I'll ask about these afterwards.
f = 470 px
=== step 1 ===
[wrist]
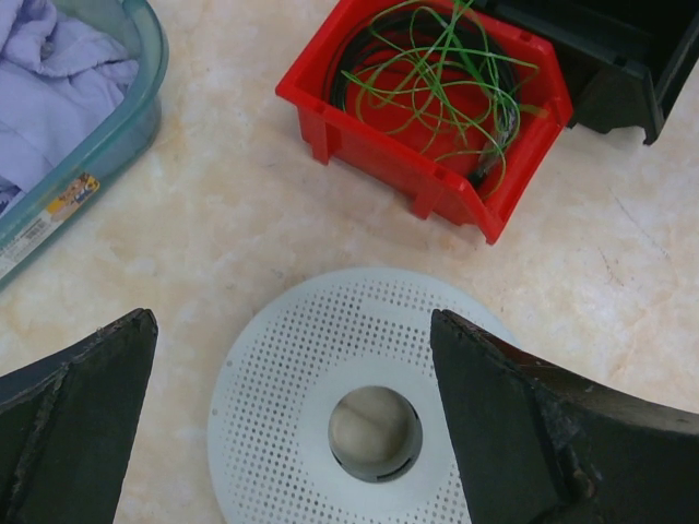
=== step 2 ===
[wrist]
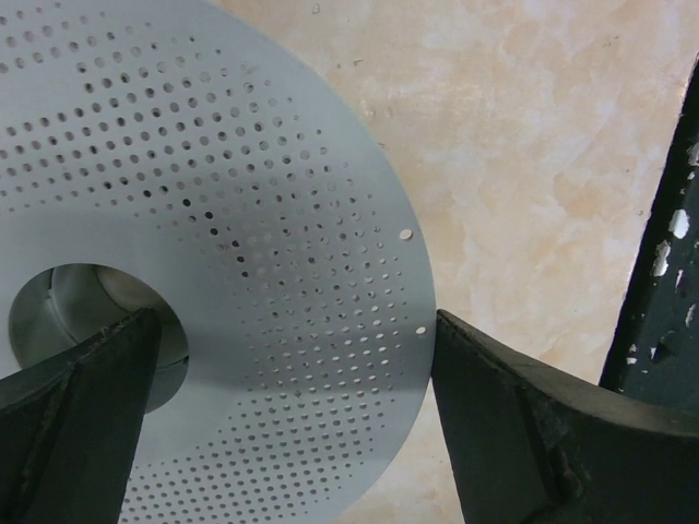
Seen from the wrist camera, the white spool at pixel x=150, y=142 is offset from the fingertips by three centimetres to the left.
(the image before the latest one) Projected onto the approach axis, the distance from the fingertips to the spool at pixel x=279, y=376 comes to five centimetres.
